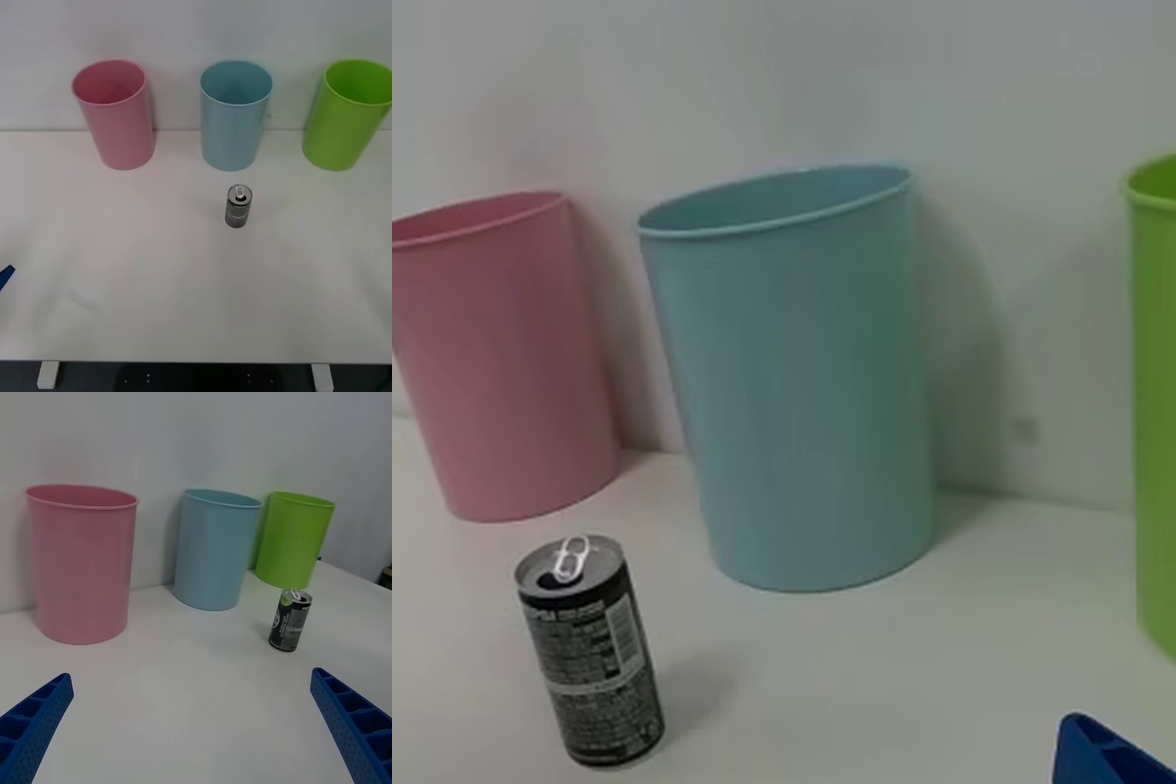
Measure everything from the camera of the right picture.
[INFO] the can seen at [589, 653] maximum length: 11.4 cm
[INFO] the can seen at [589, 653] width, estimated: 5.1 cm
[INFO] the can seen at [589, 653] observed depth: 44.7 cm
